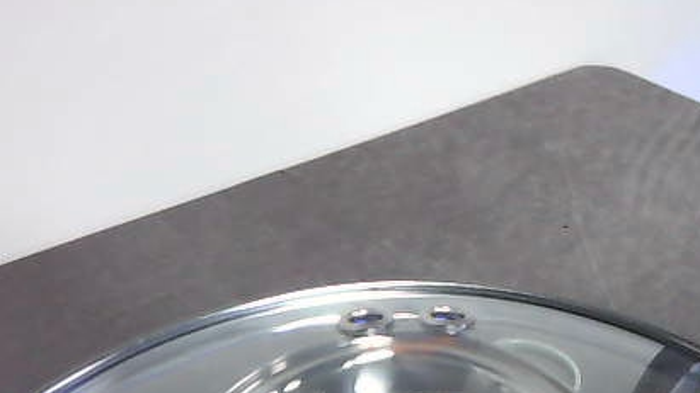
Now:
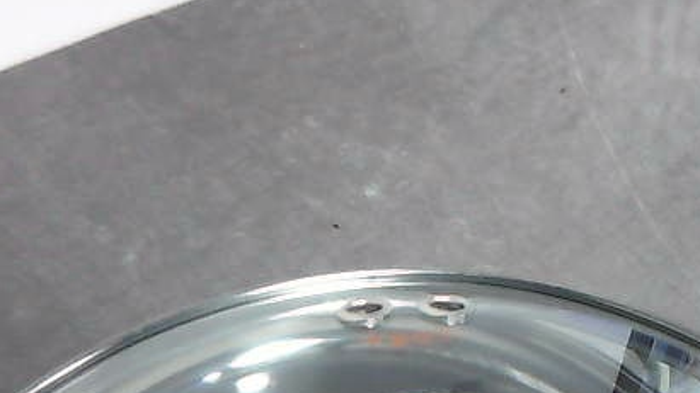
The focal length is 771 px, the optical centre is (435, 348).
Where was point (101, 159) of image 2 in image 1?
[246, 263]
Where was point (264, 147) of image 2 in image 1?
[355, 258]
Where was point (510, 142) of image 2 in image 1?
[524, 259]
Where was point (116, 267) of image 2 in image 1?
hidden
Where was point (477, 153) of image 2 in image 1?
[501, 267]
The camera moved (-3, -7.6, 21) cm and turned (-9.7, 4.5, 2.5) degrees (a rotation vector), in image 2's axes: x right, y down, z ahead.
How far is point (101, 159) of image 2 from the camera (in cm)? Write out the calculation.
In image 1: (246, 263)
Lens distortion: small
Without the rotation = (246, 263) rotated by (9.7, -4.5, -2.5) degrees = (166, 134)
Disparity in x = 166 - 101 = 65 px
Pixels from centre = 166 - 435 = -269 px
Depth = (focal length × move right - pixels from centre × move ahead) / disparity = (771 × (-3) - (-269) × 21) / 65 = (-2313 - (-5649)) / 65 = 3336 / 65 = 51.3 cm
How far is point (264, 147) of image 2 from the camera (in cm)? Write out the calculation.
In image 1: (355, 258)
Lens distortion: small
Without the rotation = (355, 258) rotated by (9.7, -4.5, -2.5) degrees = (282, 125)
Disparity in y = 125 - 147 = -22 px
Pixels from centre = 125 - 348 = -223 px
Depth = (focal length × move down - pixels from centre × move ahead) / disparity = (771 × (-7.6) - (-223) × 21) / (-22) = (-5859.6 - (-4683)) / (-22) = -1176.6 / (-22) = 53.5 cm
